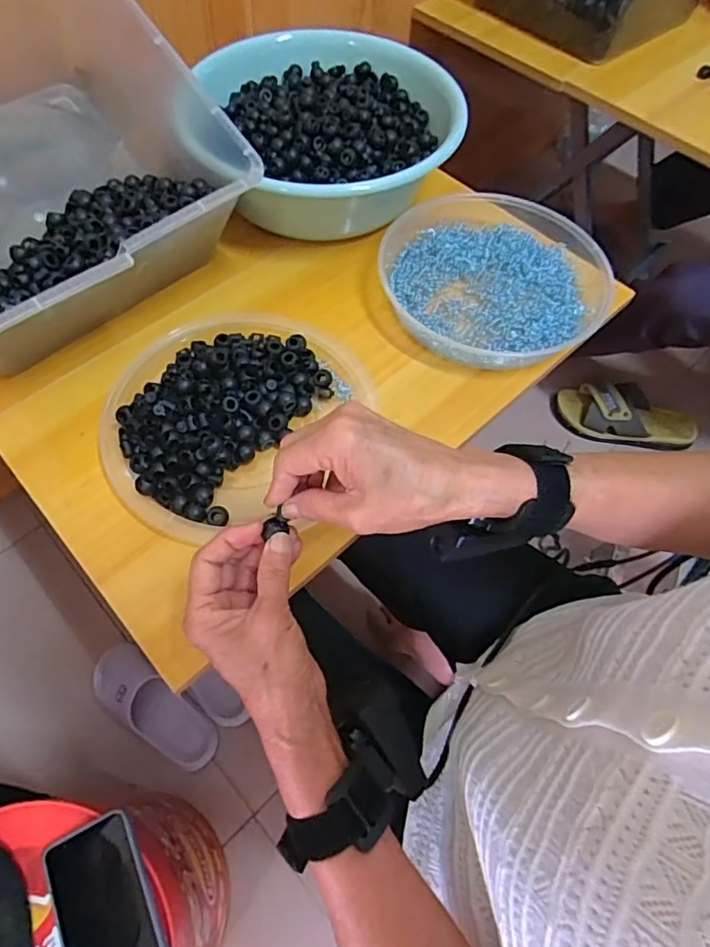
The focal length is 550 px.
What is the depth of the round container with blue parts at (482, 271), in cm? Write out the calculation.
Opposite edges: (380, 282), (616, 282)
Physical span across the view ~ 24.4 cm
Span in pixels = 616 - 380 = 236 px
Distance from the camera = focal length * physical span / span in pixels = 550 * 24.4 / 236 = 56.9 cm
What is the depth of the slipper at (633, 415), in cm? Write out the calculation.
Opposite edges: (550, 406), (695, 424)
Physical span across the view ~ 29.0 cm
Span in pixels = sqrt((695 - 550)**2 + (424 - 406)**2) = 146 px
Distance from the camera = focal length * physical span / span in pixels = 550 * 29.0 / 146 = 109.2 cm
